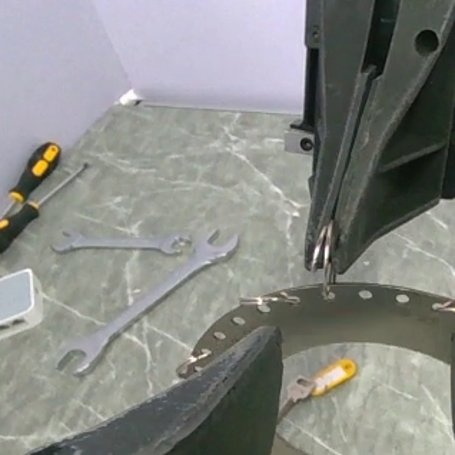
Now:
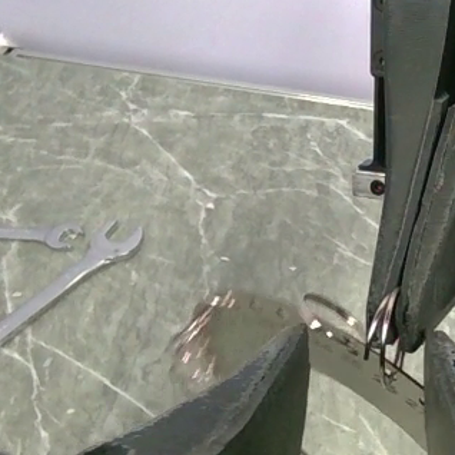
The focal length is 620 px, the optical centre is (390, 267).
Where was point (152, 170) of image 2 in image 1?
[248, 188]
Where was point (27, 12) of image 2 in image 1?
[151, 69]
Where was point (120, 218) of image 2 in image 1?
[221, 227]
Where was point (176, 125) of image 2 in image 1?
[269, 150]
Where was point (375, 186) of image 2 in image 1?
moved
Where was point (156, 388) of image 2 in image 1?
hidden
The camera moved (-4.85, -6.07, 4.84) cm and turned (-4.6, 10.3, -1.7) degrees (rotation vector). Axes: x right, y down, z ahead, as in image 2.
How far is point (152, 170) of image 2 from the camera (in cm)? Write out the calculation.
In image 1: (248, 188)
Lens distortion: small
Without the rotation = (248, 188) rotated by (4.6, -10.3, 1.7) degrees = (125, 124)
Disparity in y = 124 - 170 = -46 px
Pixels from centre = 124 - 267 = -143 px
Depth = (focal length * move down - pixels from centre * move ahead) / disparity = (620 * (-6.07) - (-143) * 4.84) / (-46) = (-3763.4 - (-692.12)) / (-46) = -3071.28 / (-46) = 66.8 cm
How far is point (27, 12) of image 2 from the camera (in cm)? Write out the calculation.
In image 1: (151, 69)
Lens distortion: too large to triangulate
Depth by eye: about 79.4 cm
